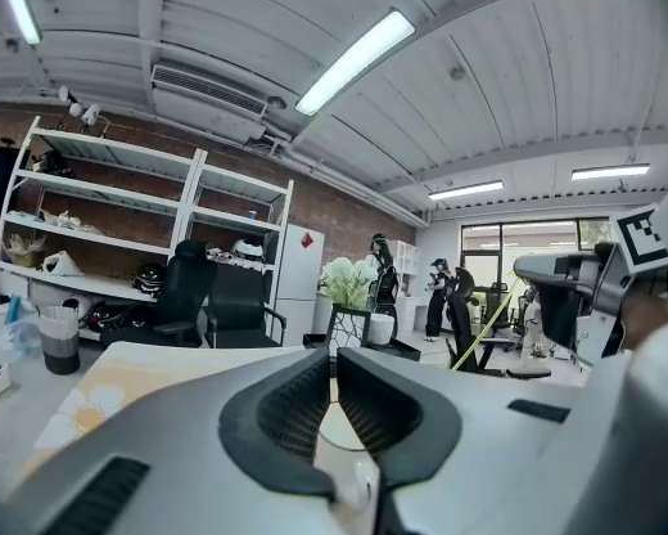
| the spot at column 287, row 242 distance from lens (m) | 2.06 |
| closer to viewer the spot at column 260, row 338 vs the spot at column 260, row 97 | spot at column 260, row 338 |
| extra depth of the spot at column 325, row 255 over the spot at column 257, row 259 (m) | 1.24 |
